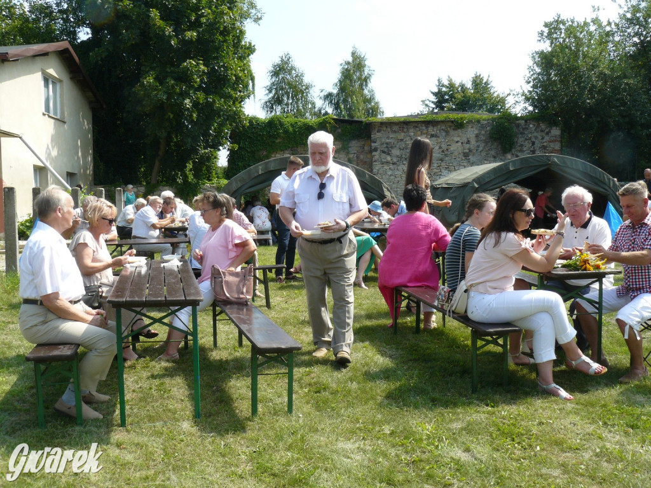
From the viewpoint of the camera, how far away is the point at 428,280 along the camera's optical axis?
5562mm

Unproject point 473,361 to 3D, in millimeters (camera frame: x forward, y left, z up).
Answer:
(3916, -1047, -830)

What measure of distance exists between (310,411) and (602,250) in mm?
2573

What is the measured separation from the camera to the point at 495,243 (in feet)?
12.8

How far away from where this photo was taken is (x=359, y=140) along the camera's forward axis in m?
21.4

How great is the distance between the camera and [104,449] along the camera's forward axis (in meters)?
3.06

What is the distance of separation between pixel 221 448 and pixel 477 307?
6.65 ft

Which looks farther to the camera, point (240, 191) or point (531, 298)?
point (240, 191)

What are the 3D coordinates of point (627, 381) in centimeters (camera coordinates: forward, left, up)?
(409, -223, -102)

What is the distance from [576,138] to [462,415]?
22424 mm

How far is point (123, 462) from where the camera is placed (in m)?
2.92

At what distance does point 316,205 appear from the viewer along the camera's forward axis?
4562 millimetres

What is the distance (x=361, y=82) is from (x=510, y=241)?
39.1m

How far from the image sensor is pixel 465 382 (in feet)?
13.5

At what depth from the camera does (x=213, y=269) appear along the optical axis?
4570 millimetres

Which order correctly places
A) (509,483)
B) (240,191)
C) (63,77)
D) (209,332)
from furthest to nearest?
(63,77)
(240,191)
(209,332)
(509,483)

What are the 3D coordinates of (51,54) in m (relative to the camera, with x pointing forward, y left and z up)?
(17.61, 8.73, 6.02)

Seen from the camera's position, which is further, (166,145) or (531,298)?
(166,145)

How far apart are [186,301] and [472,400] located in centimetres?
202

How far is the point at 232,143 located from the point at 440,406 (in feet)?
61.8

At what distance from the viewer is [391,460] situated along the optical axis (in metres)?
2.96

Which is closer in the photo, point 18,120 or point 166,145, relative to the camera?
point 18,120

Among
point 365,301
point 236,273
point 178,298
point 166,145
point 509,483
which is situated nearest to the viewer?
point 509,483
